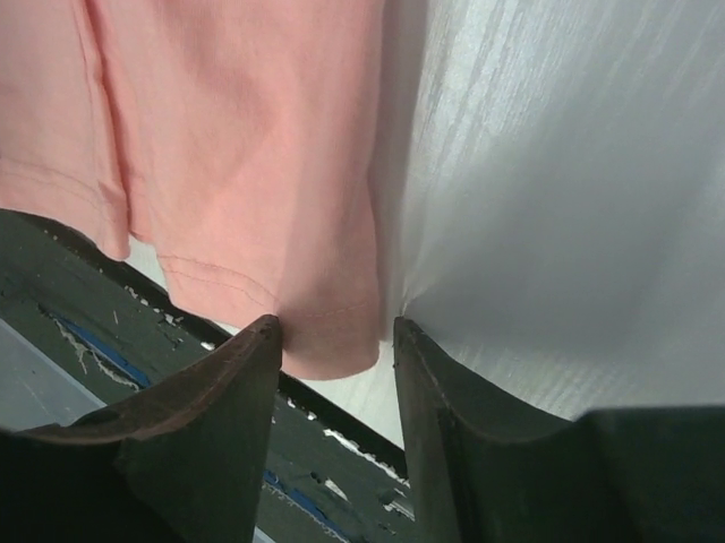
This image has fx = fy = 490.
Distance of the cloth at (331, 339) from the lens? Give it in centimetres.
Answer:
approx. 14.8 cm
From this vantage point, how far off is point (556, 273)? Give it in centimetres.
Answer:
approx. 11.6 cm
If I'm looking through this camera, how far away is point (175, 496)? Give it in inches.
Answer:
approx. 2.4 in
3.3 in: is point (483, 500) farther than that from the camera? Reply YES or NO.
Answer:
NO
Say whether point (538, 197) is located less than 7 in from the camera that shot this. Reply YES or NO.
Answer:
YES
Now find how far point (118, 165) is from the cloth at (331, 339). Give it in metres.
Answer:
approx. 0.107 m
